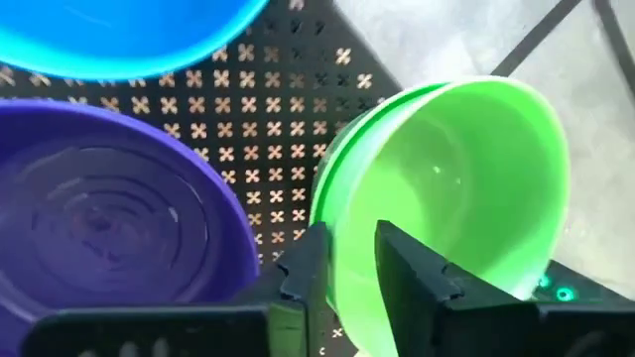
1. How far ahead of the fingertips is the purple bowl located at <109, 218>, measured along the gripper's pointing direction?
3.3cm
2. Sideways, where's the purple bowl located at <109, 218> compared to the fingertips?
Left 10.8cm
